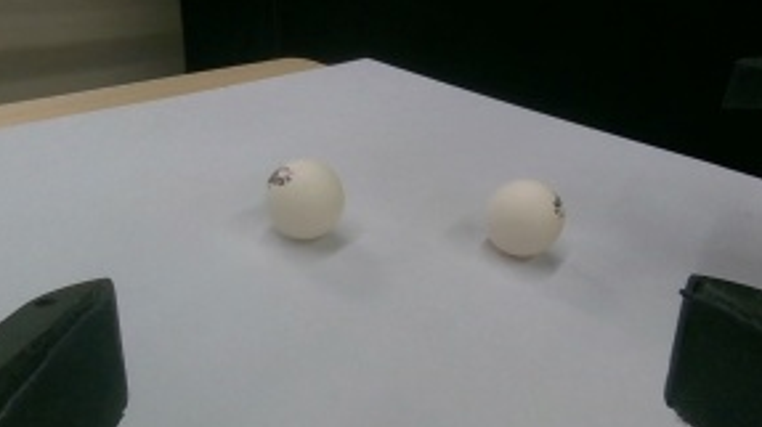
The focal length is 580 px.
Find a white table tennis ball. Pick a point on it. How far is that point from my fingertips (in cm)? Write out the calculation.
Where the fingertips would meet: at (386, 301), depth ≈ 11.4 cm
White table tennis ball: at (304, 184), depth ≈ 27.2 cm
Ahead = object depth - fingertip depth = 27.2 - 11.4 = 15.8 cm
Right of the fingertips ≈ -2.5 cm
Down from the fingertips ≈ -4.5 cm
Total distance = √(ahead² + right² + down²) = √(15.8² + (-2.5)² + (-4.5)²) = 16.6 cm
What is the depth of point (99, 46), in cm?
153.2
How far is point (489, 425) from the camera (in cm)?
20.6
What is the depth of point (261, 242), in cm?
28.9
